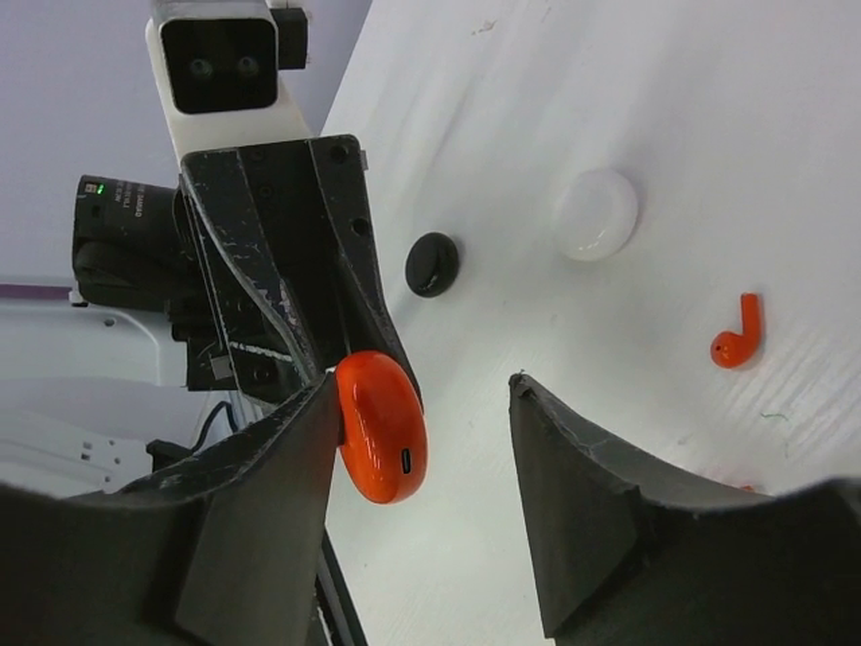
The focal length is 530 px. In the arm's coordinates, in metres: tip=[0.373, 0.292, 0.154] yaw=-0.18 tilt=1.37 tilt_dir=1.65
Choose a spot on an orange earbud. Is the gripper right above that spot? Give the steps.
Orange earbud: at (384, 450)
Where the gripper would land: (675, 432)
Gap right in the image ≈ -0.012 m
Gap up in the image ≈ -0.018 m
Image right, in the arm's axes = (cos(yaw), sin(yaw)) = (cos(-0.18), sin(-0.18)) = (0.984, -0.179)
Image up, in the arm's axes = (-sin(yaw), cos(yaw)) = (0.179, 0.984)
Move = gap right × image right + gap up × image up = -0.012 × (0.984, -0.179) + (-0.018) × (0.179, 0.984) = (-0.015, -0.016) m
Target = tip + move = (0.373, 0.292) + (-0.015, -0.016) = (0.358, 0.276) m
Length of the move = √((-0.015)² + (-0.016)²) = 0.022 m
Lined up (within 0.02 m)? 0.022 ≥ 0.02, so no
